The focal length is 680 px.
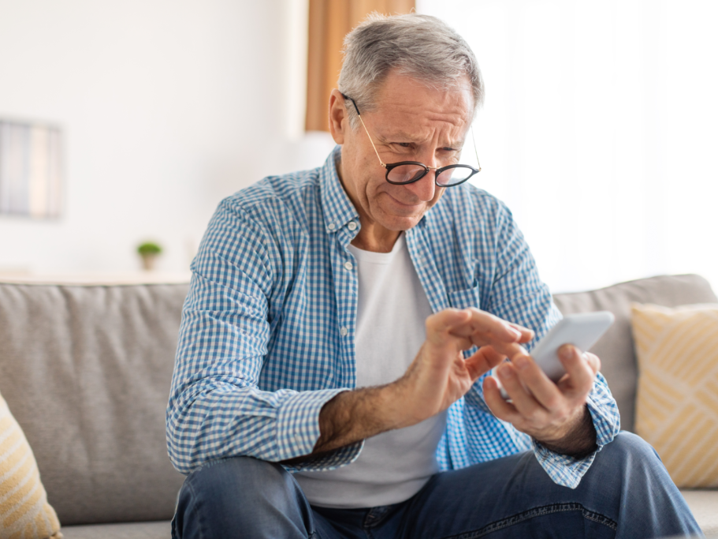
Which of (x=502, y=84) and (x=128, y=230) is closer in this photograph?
(x=502, y=84)

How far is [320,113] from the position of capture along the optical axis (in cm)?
374

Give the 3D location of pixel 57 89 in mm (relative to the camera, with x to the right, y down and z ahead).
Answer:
(-1529, -913, 3412)

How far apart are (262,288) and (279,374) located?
0.15 metres

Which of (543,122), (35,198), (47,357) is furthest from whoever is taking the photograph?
(35,198)

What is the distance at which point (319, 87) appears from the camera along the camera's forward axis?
379 centimetres

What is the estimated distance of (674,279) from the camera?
179cm

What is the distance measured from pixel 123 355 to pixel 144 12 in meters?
2.85

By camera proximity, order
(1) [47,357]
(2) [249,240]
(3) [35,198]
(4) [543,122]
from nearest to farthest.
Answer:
1. (2) [249,240]
2. (1) [47,357]
3. (4) [543,122]
4. (3) [35,198]

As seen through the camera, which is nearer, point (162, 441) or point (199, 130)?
point (162, 441)

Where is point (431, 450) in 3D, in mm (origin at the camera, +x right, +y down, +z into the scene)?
(130, 324, 1223)

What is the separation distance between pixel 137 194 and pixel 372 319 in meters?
2.77

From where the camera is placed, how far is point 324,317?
3.90 feet

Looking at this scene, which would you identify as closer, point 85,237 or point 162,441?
point 162,441

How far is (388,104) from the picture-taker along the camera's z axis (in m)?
1.12

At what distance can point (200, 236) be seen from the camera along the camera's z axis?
12.6ft

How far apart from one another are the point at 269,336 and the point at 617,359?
0.91 meters

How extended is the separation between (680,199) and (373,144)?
5.54ft

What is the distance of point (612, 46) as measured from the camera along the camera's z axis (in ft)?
8.54

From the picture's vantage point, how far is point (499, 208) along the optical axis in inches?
53.1

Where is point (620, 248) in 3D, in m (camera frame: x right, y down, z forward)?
(0.99, -0.08, 2.59)

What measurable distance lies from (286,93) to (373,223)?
306 cm

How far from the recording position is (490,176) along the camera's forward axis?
2964mm
